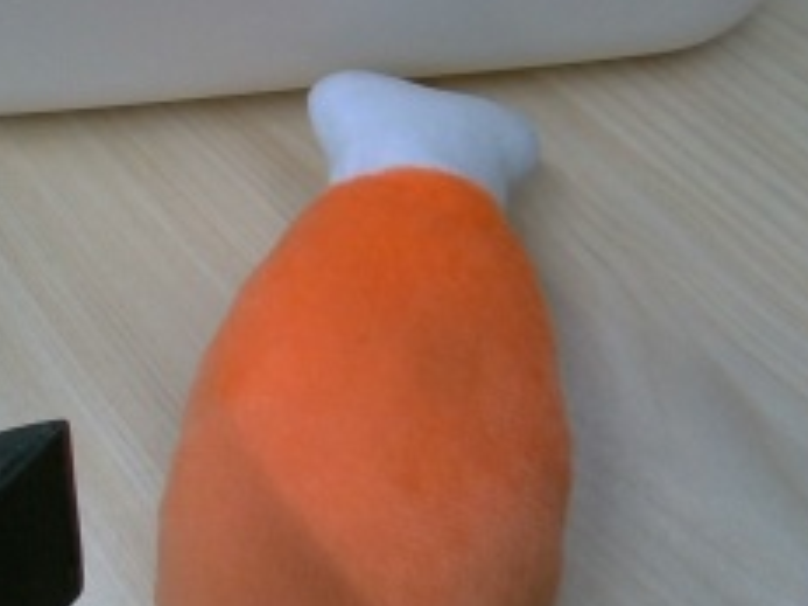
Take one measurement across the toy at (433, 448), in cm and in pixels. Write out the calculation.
True span ≈ 6.8 cm
Edges: (184, 433), (568, 457)
Span in the image = sqrt((568 - 184)^2 + (457 - 433)^2) = 385 px
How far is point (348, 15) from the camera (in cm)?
18.0
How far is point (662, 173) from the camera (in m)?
0.195
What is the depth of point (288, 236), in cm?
15.2
